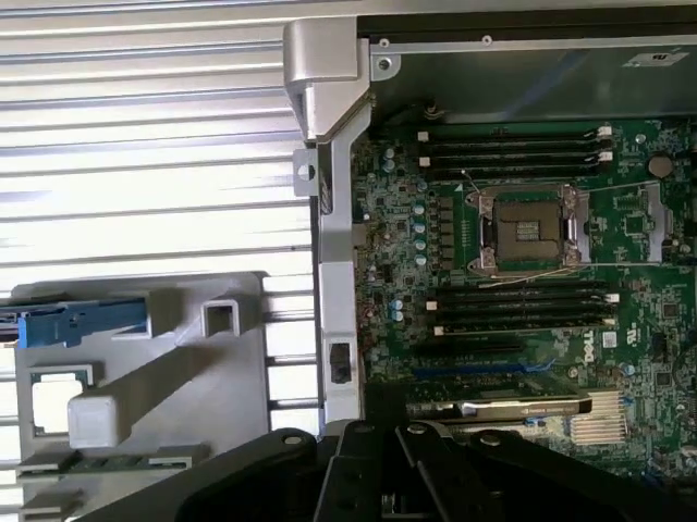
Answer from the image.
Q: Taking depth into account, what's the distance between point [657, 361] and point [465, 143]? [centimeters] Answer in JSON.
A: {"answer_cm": 25}
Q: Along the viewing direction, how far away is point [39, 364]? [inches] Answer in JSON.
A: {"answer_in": 15}
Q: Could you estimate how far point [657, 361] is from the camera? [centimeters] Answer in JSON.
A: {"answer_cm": 36}
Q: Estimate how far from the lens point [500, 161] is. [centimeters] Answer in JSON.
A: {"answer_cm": 35}
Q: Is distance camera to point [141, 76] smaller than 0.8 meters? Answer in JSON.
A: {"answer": true}
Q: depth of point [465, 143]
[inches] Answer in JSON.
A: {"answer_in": 14}
